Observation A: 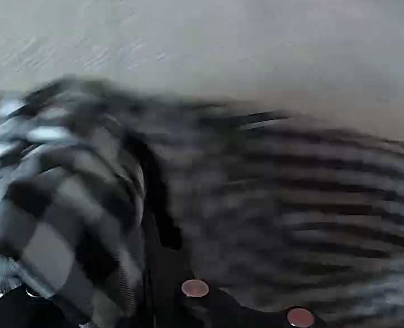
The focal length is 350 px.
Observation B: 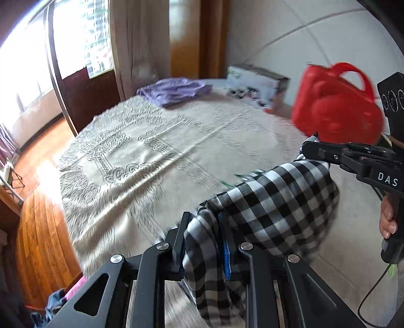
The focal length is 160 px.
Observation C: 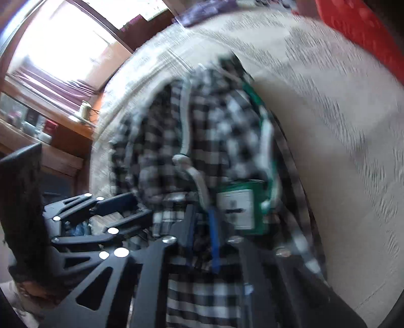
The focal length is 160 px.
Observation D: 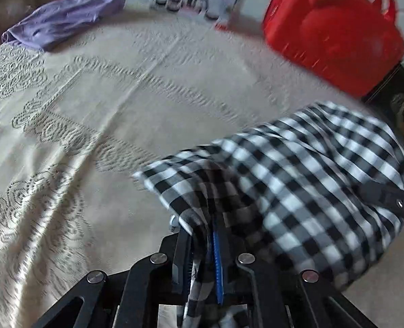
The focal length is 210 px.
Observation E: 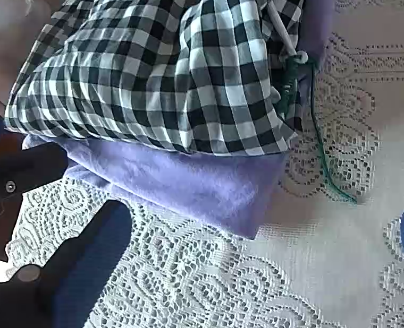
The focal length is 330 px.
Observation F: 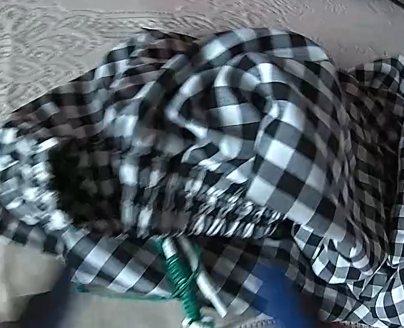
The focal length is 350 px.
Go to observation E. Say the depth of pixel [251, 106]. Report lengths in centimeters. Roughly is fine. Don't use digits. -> seventeen centimetres
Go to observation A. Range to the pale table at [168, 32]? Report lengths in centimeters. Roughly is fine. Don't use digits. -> thirty-four centimetres
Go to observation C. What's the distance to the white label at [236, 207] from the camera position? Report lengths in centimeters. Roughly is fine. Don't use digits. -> eleven centimetres
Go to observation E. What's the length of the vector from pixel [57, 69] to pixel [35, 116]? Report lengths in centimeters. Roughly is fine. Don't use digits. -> five centimetres
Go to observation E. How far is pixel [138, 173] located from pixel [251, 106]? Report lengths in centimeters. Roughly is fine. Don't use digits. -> ten centimetres
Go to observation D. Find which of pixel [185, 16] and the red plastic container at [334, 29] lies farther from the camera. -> pixel [185, 16]
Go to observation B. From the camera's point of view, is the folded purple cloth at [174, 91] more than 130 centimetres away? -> no
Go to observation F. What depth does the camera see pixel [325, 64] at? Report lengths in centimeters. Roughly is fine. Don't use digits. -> sixteen centimetres
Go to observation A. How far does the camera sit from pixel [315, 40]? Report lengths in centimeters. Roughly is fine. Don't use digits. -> forty-one centimetres
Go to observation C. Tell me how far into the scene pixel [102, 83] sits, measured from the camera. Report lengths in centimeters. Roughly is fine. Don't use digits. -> three hundred centimetres
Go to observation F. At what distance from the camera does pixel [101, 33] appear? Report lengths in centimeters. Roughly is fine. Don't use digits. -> twenty-six centimetres
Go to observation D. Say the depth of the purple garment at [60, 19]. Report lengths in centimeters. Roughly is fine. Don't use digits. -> thirty-one centimetres
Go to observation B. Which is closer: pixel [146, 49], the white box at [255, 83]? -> the white box at [255, 83]
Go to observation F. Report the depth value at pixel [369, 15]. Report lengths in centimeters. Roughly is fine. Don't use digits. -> thirty-nine centimetres
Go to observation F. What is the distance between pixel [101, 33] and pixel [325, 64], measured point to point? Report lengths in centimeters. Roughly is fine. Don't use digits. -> eighteen centimetres
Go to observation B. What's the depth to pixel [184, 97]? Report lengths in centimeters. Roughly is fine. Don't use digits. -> fifty-seven centimetres
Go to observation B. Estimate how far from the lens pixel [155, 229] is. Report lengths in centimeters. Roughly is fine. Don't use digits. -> twenty-five centimetres
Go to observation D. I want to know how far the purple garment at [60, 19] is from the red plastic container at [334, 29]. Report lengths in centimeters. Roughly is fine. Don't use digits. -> fifty-nine centimetres
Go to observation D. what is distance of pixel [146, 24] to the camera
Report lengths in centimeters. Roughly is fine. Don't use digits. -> thirty-eight centimetres
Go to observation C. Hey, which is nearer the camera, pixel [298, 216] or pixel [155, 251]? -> pixel [155, 251]
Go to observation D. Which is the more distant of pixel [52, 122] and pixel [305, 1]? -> pixel [305, 1]
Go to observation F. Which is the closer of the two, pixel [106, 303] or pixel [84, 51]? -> pixel [106, 303]
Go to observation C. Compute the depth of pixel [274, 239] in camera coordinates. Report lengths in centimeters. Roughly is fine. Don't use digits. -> eleven centimetres
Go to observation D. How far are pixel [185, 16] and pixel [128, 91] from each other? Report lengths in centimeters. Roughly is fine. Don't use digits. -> twenty-nine centimetres
